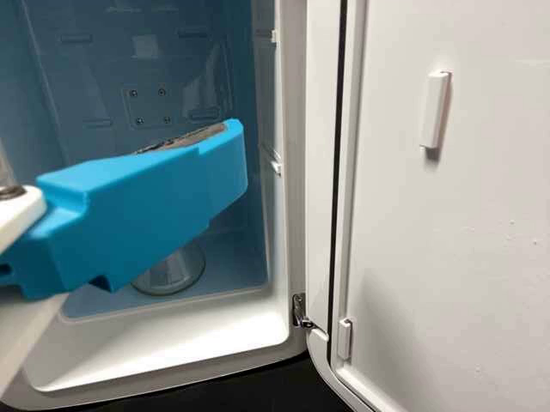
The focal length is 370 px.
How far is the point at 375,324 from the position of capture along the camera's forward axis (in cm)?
25.9

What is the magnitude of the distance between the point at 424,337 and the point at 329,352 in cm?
9.8

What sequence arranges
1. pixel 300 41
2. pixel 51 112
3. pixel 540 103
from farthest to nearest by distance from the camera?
1. pixel 51 112
2. pixel 300 41
3. pixel 540 103

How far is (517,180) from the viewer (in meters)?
0.159

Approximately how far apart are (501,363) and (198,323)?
0.262m

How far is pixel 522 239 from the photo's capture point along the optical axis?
16.4 cm

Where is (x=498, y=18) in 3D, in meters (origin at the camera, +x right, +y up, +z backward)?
(0.088, 0.073, -0.147)

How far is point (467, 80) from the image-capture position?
163mm

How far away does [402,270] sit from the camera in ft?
0.735

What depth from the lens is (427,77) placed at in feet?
0.579

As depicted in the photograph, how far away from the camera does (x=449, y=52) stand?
0.544 feet

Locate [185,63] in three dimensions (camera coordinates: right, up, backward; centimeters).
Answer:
(-9.8, 16.2, -42.7)

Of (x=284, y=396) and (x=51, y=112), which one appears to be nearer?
(x=284, y=396)

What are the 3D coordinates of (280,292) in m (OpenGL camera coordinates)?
(0.008, -0.080, -0.348)

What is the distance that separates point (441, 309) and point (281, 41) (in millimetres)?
183

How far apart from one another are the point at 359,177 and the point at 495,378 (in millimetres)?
128

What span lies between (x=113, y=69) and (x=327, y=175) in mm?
301

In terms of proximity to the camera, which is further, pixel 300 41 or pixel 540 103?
pixel 300 41

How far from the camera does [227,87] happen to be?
446mm

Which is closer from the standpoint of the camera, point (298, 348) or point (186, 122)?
point (298, 348)

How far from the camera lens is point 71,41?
1.296 ft

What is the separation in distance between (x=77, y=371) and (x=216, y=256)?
192 millimetres

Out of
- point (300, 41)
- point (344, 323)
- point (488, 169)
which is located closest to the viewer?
point (488, 169)
